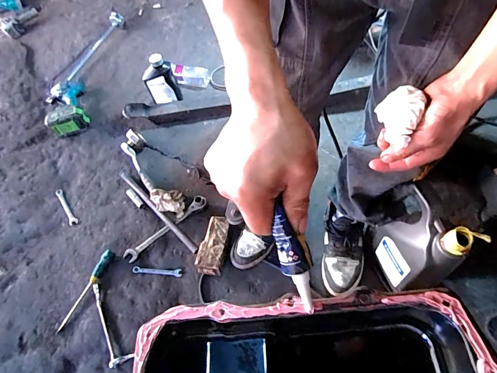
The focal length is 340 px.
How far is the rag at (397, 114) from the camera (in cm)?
42.9
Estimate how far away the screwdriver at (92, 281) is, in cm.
92.8
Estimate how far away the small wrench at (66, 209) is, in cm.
109.7
